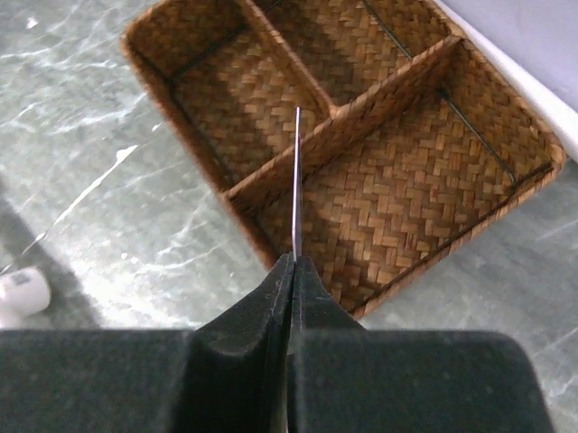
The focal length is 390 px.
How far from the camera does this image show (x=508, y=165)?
11.48 inches

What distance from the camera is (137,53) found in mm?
303

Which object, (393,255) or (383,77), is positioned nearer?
(393,255)

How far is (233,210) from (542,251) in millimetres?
232

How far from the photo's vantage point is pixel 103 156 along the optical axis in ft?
1.19

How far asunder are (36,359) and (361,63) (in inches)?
13.42

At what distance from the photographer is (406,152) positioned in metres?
0.31

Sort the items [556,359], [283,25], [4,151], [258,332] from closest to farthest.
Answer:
[258,332] → [556,359] → [283,25] → [4,151]

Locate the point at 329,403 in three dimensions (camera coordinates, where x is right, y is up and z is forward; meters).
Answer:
(0.003, -0.014, 0.029)

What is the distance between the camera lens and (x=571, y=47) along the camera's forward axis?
248 mm

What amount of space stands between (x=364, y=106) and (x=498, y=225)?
14.3cm

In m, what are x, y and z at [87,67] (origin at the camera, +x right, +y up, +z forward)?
(-0.192, 0.142, 0.381)

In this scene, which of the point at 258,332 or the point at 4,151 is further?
the point at 4,151

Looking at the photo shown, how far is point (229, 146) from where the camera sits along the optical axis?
341 millimetres

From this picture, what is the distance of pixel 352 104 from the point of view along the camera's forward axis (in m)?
0.25

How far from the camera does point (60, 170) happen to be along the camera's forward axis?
369 millimetres

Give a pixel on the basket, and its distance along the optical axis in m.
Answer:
(512, 95), 0.233 m

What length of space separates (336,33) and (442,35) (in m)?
0.11
